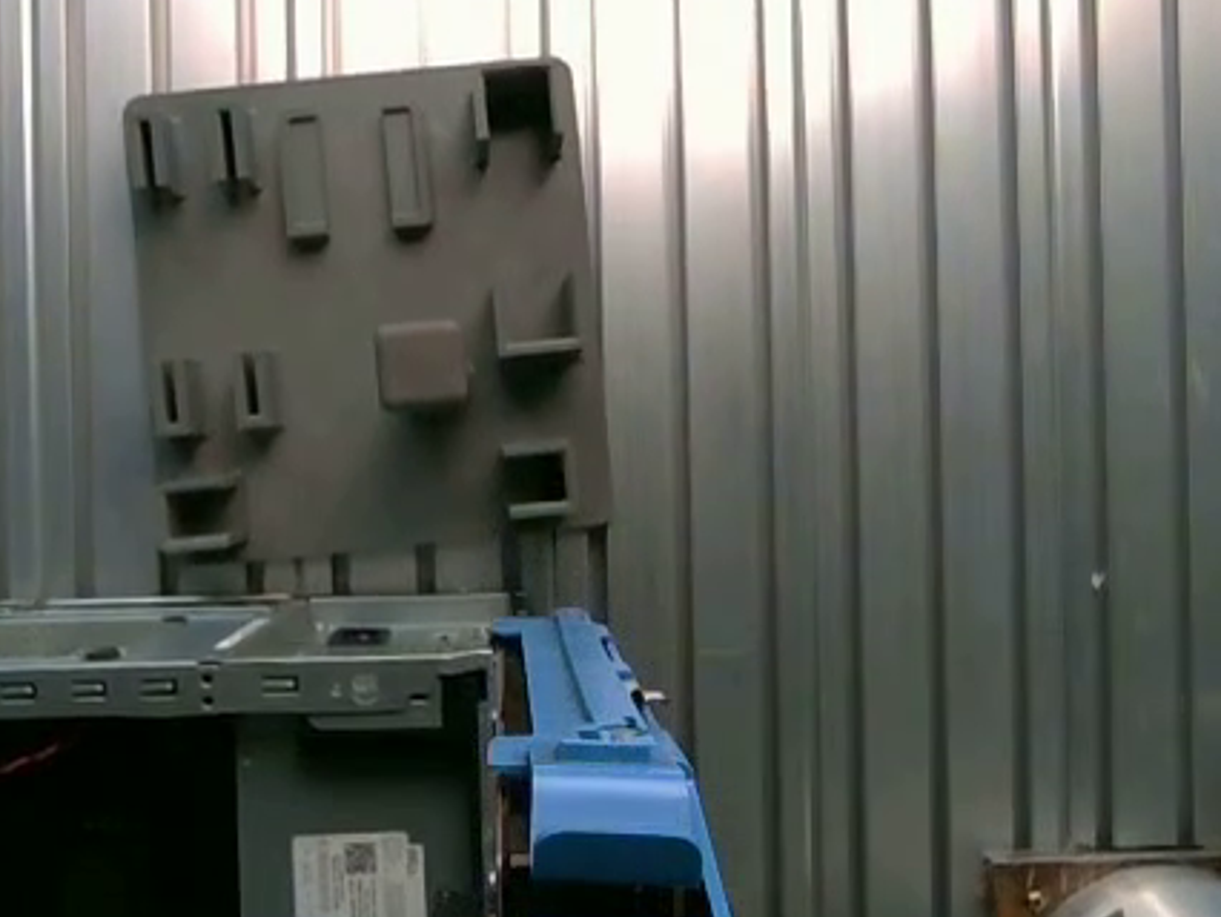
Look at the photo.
Tell me how wide the grey slotted fixture plate seen at (365, 253) is.
A) 102 mm B) 205 mm C) 145 mm D) 292 mm
=> B
